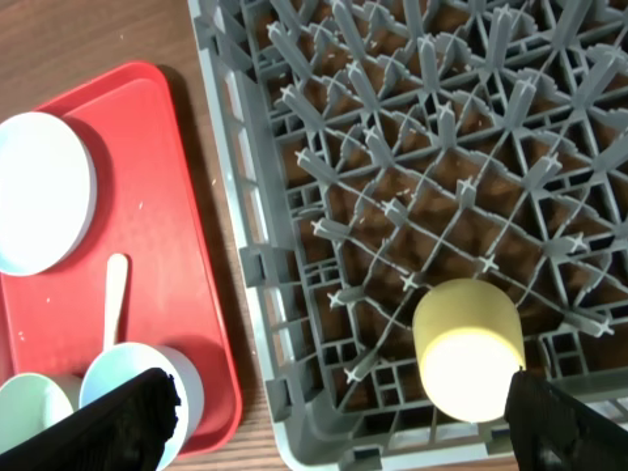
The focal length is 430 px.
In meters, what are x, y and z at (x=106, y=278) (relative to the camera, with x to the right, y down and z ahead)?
(-0.223, 0.046, 0.470)

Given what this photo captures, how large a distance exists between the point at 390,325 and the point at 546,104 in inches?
8.64

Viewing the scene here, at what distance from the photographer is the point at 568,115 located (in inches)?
12.78

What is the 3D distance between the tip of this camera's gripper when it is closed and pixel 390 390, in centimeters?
27.9

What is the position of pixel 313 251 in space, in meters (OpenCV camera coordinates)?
(0.000, 0.015, 0.395)

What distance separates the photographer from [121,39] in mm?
491

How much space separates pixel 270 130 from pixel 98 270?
9.77 inches

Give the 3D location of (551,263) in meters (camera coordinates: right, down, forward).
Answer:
(0.185, 0.022, 0.319)

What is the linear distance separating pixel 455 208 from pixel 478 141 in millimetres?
58

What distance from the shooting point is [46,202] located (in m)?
0.502

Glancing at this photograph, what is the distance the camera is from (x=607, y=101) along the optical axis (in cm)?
31.5

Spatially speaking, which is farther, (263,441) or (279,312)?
(263,441)

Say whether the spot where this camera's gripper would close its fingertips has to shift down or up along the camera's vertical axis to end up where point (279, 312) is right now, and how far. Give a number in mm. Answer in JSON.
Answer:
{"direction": "down", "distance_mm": 24}

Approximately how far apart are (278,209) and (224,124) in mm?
86

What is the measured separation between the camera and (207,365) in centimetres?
42.4

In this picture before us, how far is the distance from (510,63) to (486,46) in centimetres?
2.6

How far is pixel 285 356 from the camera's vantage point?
0.323 m

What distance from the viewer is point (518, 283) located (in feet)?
1.019

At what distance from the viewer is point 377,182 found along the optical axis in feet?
1.204

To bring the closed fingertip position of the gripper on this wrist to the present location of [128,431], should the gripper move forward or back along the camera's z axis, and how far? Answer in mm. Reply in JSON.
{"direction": "back", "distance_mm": 17}

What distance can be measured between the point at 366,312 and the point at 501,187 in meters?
0.156

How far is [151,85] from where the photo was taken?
0.471 m

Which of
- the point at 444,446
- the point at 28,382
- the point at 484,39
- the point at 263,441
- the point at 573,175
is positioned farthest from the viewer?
the point at 28,382

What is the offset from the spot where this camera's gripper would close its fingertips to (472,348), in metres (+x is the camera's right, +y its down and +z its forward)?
(0.080, 0.026, 0.128)

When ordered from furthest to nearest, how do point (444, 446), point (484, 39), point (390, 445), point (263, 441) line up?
point (263, 441) → point (484, 39) → point (390, 445) → point (444, 446)

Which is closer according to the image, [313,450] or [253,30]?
[313,450]
